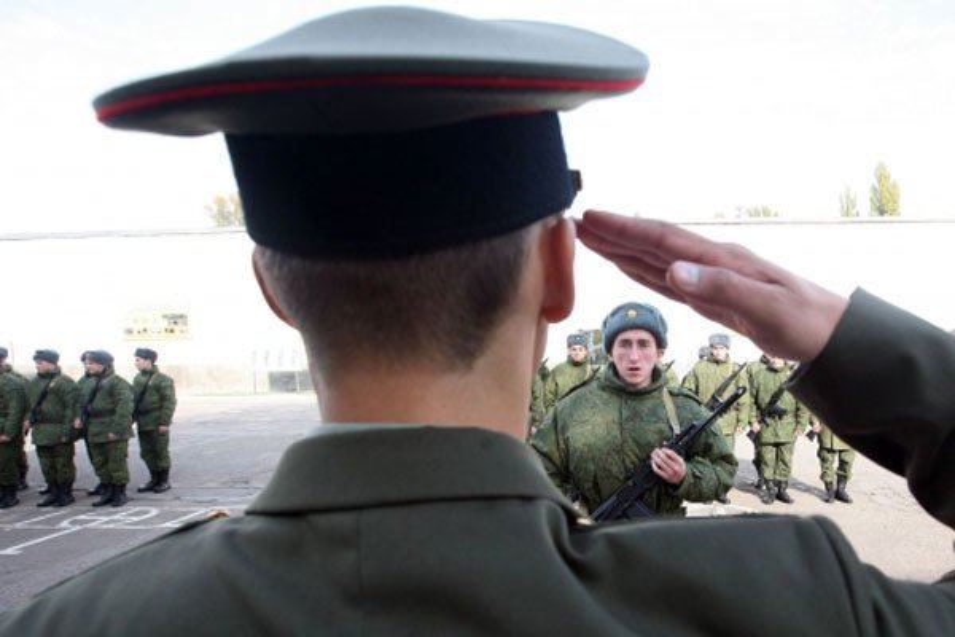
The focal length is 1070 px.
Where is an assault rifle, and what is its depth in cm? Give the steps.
Pixel: (648, 476)
Opposite edges: (597, 521), (744, 387)
Apparent size = sqrt((744 - 597)**2 + (521 - 387)**2) = 199 px
Real size ~ 65.0 cm
Distance = focal length * real size / apparent size = 1070 * 65.0 / 199 = 349.5 cm
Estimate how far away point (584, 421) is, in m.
3.696
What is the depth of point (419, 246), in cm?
130.5
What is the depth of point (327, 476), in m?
1.318
